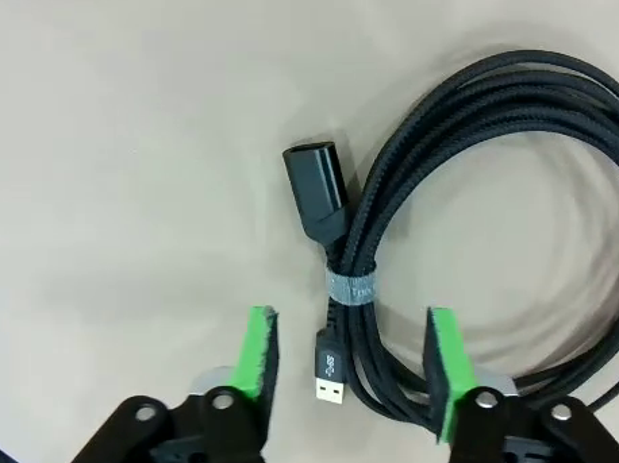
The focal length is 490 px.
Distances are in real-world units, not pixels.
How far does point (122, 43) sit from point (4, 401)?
203 mm

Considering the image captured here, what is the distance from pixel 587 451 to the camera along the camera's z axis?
0.266 feet

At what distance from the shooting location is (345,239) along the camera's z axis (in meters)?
0.163

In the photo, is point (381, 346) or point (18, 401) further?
point (18, 401)

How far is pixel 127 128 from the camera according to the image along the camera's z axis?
0.523 ft

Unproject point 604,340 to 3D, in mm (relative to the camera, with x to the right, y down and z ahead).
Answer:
(133, 51, 190)

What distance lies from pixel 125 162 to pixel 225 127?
0.039 metres

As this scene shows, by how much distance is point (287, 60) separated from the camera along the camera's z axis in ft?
0.490

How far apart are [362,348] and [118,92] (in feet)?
0.419

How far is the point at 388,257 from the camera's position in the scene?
0.587 feet

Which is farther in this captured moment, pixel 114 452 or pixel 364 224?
pixel 364 224

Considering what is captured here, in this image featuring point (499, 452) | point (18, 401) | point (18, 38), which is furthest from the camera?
point (18, 401)

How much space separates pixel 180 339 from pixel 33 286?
0.070m

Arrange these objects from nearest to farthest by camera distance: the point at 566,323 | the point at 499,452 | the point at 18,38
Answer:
1. the point at 499,452
2. the point at 18,38
3. the point at 566,323

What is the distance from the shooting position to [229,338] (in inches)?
7.71

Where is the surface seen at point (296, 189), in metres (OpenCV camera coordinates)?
(-0.004, -0.014, 0.159)

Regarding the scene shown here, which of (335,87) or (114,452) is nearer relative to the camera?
(114,452)

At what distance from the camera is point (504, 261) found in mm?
179

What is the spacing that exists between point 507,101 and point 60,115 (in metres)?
0.155

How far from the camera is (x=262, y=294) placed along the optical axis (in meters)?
0.187

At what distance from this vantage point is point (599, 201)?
168mm

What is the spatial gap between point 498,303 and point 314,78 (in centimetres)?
11.5

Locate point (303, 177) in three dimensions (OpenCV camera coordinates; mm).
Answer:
(-2, -17, 156)
